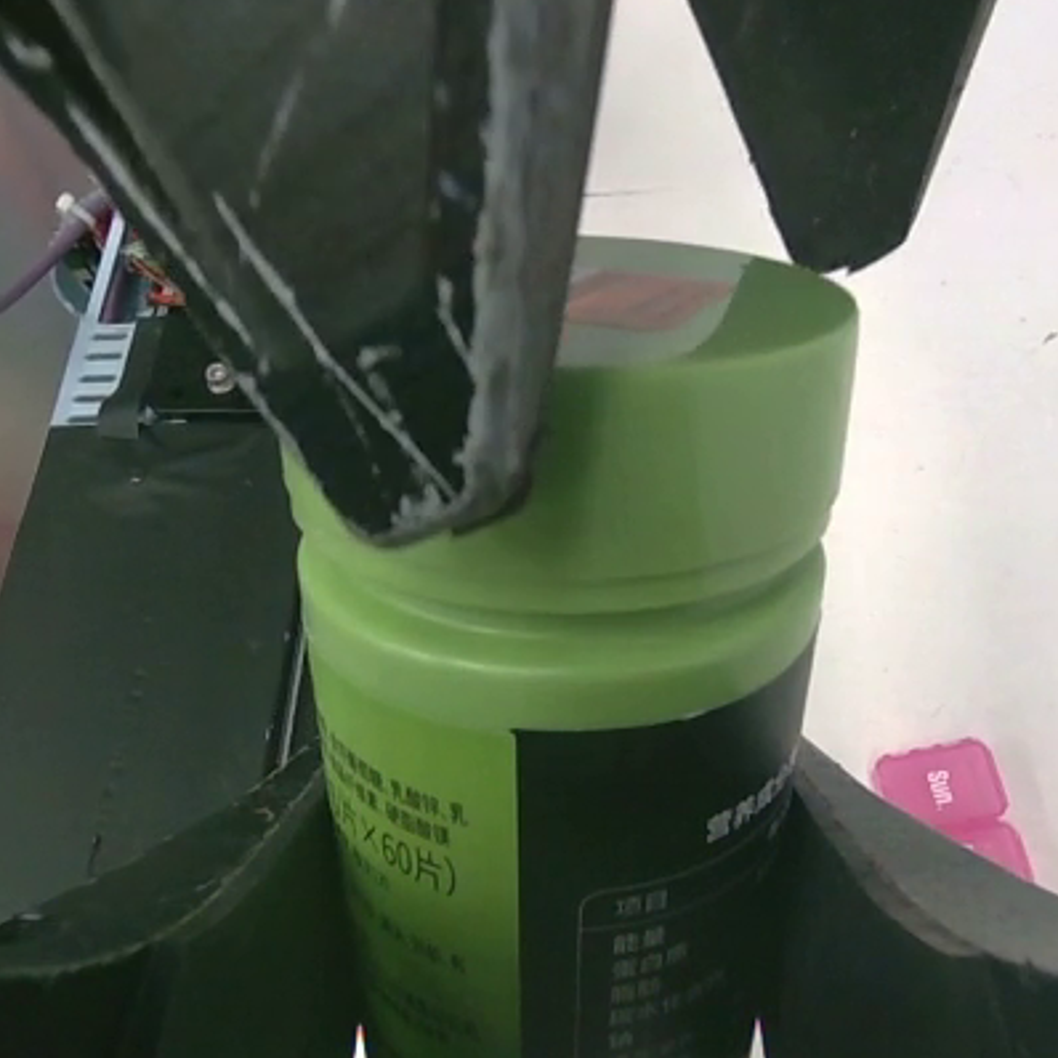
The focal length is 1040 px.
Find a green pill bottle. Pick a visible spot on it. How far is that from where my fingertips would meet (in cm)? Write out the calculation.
Where the fingertips would meet: pixel (562, 737), depth ≈ 14.9 cm
Green pill bottle: pixel (559, 692), depth ≈ 8.2 cm
Forward = object depth - fingertip depth = 8.2 - 14.9 = -6.7 cm
Right of the fingertips ≈ 0.0 cm
Down from the fingertips ≈ -1.1 cm
Total distance = sqrt(forward^2 + right^2 + down^2) = sqrt((-6.7)^2 + 0.0^2 + (-1.1)^2) = 6.8 cm
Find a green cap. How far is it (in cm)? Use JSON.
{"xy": [703, 389], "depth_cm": 7.3}
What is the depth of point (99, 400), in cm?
46.3
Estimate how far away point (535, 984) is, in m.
0.10
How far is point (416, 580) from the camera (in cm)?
8.0
